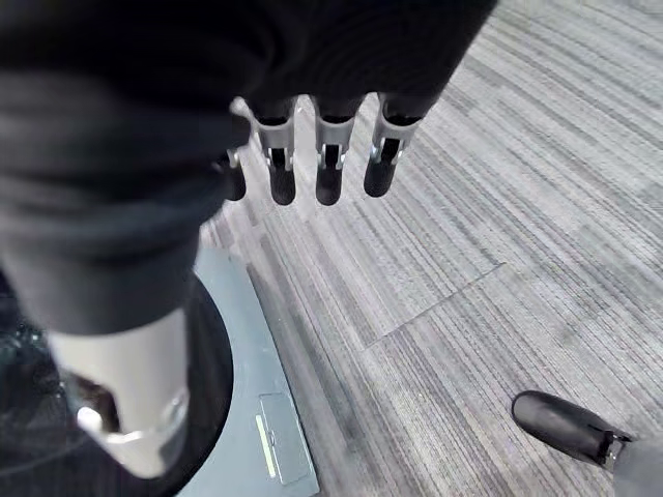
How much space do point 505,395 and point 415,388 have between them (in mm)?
133

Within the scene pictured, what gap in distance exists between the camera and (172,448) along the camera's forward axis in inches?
4.29

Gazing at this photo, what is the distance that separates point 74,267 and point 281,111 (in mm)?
95

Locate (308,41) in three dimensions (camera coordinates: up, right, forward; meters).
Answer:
(0.043, -0.003, 0.062)

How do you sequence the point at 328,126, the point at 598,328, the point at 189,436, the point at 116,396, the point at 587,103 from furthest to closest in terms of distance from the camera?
the point at 587,103 → the point at 598,328 → the point at 189,436 → the point at 328,126 → the point at 116,396

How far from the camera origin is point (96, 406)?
0.09m

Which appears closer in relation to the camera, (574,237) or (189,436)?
(189,436)

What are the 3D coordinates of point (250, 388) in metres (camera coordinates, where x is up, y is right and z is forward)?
(-0.214, -0.130, 0.570)

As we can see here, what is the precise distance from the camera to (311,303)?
711mm

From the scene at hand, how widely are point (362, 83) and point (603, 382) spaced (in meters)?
0.56

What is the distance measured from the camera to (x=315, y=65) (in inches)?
2.68

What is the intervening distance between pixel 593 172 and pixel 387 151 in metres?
0.57

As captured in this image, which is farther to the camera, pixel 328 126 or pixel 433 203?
pixel 433 203

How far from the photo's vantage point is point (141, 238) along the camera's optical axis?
0.202 ft

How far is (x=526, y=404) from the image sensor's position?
47.5 cm

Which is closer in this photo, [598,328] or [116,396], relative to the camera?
[116,396]

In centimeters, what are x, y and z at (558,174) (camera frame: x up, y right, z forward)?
(15.5, 39.2, 54.4)

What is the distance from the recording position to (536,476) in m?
0.45

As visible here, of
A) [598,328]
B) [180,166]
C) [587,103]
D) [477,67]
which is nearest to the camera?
[180,166]

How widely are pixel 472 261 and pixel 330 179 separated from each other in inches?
18.50

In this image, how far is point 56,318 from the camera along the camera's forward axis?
0.07 meters

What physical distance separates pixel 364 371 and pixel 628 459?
0.37 meters

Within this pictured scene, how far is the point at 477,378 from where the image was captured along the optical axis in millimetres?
516
